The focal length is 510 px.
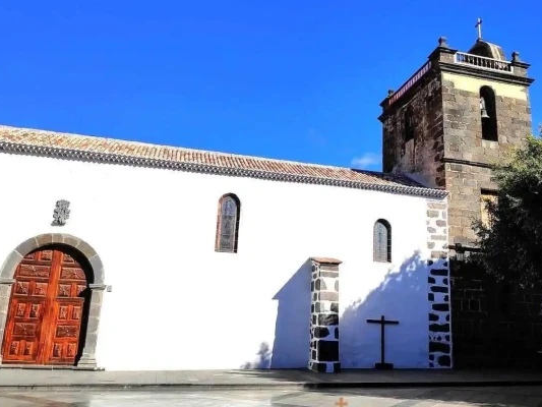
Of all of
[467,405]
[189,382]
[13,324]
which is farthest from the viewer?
[13,324]

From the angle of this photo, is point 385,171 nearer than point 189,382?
No

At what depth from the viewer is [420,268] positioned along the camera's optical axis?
14.6m

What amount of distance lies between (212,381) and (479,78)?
1297cm

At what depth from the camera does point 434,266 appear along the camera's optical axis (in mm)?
14689

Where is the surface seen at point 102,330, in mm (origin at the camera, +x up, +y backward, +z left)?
(-2968, -12111, 3941)

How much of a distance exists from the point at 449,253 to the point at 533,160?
180 inches

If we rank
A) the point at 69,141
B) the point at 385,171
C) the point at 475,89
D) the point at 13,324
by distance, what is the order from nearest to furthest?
the point at 13,324 < the point at 69,141 < the point at 475,89 < the point at 385,171

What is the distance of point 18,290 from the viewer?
12.1 metres

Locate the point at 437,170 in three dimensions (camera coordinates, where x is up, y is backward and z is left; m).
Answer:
(1.06, -15.92, -5.35)

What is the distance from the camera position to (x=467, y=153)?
15.8 meters

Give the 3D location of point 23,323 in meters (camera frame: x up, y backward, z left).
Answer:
(-2.74, -11.94, 5.64)

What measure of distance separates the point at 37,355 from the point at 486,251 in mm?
11408

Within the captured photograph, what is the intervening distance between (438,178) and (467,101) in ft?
9.44

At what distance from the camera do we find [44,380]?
32.3ft

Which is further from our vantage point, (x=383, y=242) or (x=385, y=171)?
(x=385, y=171)

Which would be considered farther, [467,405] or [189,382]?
[189,382]

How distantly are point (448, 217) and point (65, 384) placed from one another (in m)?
11.3

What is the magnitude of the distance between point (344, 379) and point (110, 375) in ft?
16.5

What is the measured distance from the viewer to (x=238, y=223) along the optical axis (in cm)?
1370

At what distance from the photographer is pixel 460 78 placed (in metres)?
16.5

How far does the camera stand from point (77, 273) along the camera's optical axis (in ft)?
40.8

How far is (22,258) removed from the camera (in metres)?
12.1
